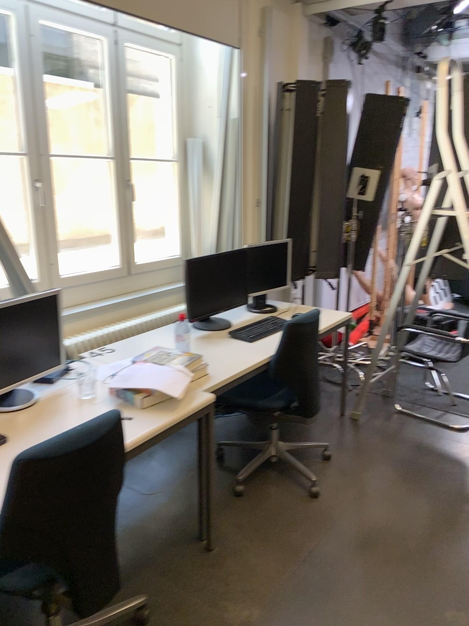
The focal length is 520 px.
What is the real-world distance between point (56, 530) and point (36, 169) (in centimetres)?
212

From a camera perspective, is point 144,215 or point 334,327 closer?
point 334,327

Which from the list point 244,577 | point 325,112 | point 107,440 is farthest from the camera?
point 325,112

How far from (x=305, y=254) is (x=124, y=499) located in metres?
2.05

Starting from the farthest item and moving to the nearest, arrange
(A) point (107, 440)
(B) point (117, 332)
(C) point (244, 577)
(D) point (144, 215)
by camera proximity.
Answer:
(D) point (144, 215)
(B) point (117, 332)
(C) point (244, 577)
(A) point (107, 440)

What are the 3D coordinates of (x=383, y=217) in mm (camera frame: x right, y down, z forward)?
(1196, -705, 4141)

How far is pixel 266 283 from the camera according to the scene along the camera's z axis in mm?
3496

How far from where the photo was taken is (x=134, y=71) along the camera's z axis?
386cm

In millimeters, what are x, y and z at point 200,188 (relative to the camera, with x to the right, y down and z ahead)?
(-251, -890, 3926)

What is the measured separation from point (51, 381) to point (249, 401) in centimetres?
107

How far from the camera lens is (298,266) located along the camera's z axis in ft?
12.2

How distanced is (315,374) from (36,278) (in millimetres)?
1666

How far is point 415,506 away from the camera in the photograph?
8.52 feet

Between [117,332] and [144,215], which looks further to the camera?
[144,215]

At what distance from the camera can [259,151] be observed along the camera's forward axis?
371cm

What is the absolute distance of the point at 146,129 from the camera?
4055mm

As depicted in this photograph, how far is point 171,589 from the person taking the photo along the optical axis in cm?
207

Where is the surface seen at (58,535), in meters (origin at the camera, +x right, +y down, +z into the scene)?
(-0.47, 0.61, 1.39)

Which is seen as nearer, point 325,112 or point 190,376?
point 190,376

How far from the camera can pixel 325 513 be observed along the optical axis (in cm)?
254

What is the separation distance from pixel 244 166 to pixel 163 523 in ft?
7.83

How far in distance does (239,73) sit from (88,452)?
288 cm

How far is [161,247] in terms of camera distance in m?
4.03
